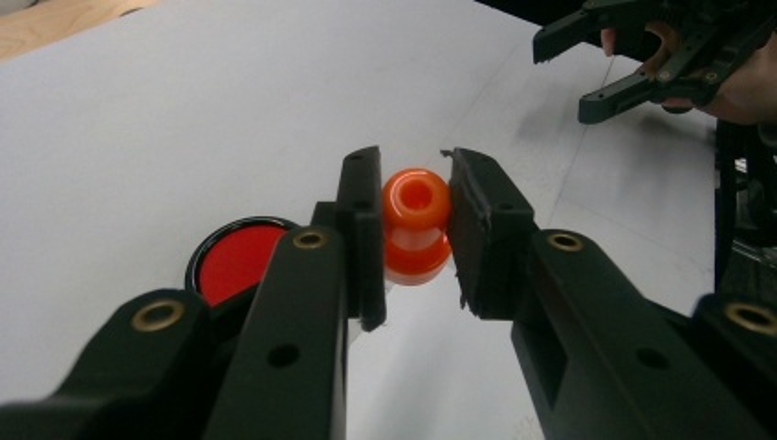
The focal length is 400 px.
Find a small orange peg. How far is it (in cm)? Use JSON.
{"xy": [416, 197], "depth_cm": 11.1}
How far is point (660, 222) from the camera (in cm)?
28.0
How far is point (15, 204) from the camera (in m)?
0.216
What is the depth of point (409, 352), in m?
0.198
